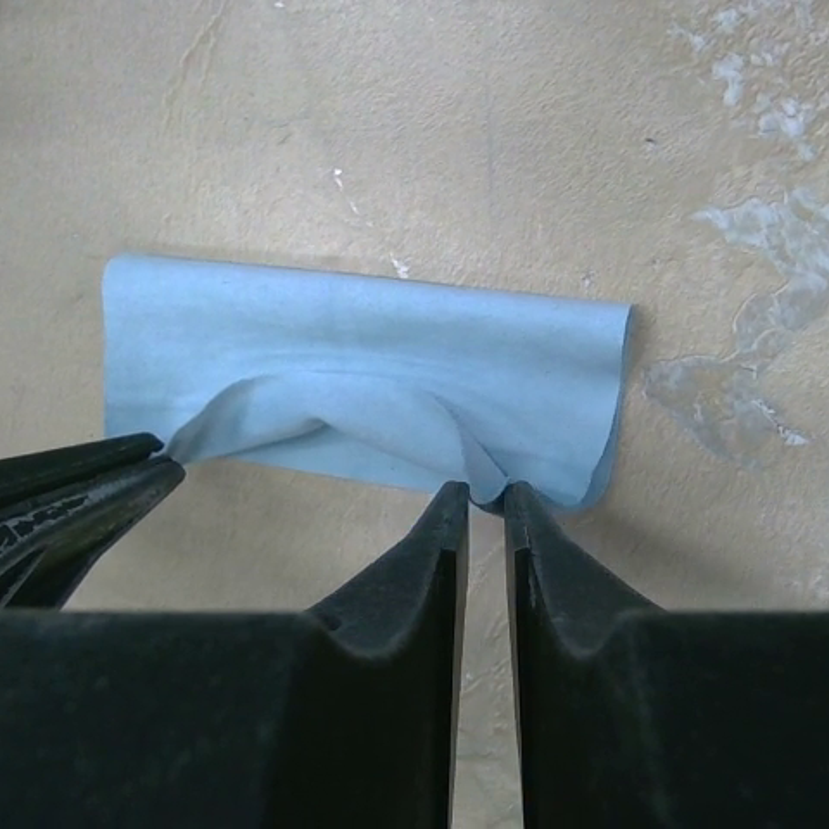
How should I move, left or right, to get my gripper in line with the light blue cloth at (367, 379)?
left
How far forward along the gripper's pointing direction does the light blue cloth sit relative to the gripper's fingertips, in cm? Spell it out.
three centimetres
